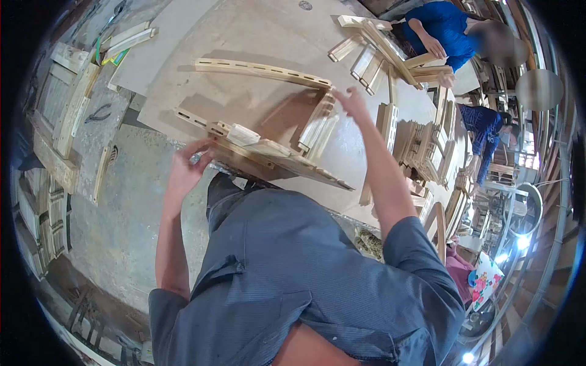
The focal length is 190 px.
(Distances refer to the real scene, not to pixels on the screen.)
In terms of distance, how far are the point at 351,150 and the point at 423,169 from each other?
0.398 m

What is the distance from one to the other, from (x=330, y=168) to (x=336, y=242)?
39.8 cm

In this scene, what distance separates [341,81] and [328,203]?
45.2 centimetres

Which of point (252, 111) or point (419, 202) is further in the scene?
point (419, 202)

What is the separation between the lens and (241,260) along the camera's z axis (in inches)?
8.73

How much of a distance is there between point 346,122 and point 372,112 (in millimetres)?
171

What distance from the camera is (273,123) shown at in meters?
0.543

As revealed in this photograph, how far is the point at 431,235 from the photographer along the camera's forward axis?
3.471 ft

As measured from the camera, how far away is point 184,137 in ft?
1.471

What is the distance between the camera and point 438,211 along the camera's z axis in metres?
0.964

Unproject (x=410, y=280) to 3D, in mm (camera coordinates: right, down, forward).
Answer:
(155, 142, 197)

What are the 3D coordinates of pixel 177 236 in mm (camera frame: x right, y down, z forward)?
(-263, 126, 333)

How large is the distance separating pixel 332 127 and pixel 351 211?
1.104ft

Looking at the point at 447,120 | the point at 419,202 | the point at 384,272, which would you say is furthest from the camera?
the point at 447,120

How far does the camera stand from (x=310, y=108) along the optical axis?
0.578 metres

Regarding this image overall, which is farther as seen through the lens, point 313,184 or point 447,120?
point 447,120

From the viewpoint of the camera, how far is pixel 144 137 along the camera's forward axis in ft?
3.121

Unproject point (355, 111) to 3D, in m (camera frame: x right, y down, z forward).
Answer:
(0.148, -0.174, 0.452)

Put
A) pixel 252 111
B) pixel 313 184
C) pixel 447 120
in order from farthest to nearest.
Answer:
pixel 447 120
pixel 313 184
pixel 252 111

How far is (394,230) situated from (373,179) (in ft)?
0.446

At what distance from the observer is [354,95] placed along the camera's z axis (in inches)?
18.86

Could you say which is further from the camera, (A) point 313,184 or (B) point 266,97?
(A) point 313,184

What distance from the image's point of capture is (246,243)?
24.4 centimetres
